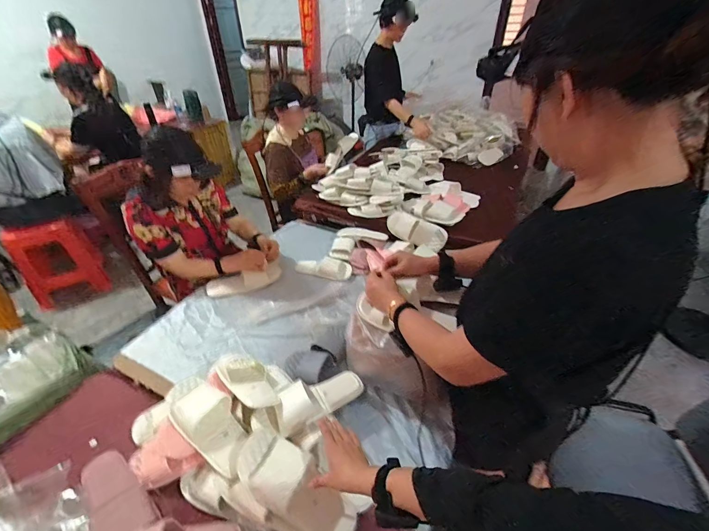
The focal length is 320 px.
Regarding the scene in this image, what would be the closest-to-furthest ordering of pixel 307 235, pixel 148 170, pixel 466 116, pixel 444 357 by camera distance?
1. pixel 444 357
2. pixel 148 170
3. pixel 307 235
4. pixel 466 116

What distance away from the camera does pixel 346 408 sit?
80.9cm

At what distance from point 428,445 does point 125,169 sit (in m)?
1.53

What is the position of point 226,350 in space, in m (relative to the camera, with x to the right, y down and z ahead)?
(-0.377, 0.252, 0.944)

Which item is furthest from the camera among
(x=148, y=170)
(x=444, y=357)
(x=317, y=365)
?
(x=148, y=170)

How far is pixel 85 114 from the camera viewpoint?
191.7cm

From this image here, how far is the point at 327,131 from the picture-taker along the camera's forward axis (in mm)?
2747

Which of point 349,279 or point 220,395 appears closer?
point 220,395

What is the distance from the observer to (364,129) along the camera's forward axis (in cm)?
199.8

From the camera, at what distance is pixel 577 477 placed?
2.865 ft

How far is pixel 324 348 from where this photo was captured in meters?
0.90

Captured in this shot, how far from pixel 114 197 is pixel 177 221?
43.0cm

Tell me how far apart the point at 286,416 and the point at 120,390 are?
506 mm

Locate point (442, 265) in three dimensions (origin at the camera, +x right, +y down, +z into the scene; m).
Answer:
(0.221, -0.001, 0.792)

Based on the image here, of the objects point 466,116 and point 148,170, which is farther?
point 466,116

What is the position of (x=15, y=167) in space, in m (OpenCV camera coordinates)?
(-1.648, -0.476, 1.579)

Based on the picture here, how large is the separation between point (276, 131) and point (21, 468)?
146.6 centimetres

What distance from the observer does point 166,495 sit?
2.132ft

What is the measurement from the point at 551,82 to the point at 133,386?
1119 mm

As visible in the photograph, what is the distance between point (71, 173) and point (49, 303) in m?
0.80

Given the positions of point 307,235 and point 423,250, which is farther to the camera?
point 307,235

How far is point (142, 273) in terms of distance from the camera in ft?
4.85

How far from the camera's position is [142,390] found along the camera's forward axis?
0.86 m
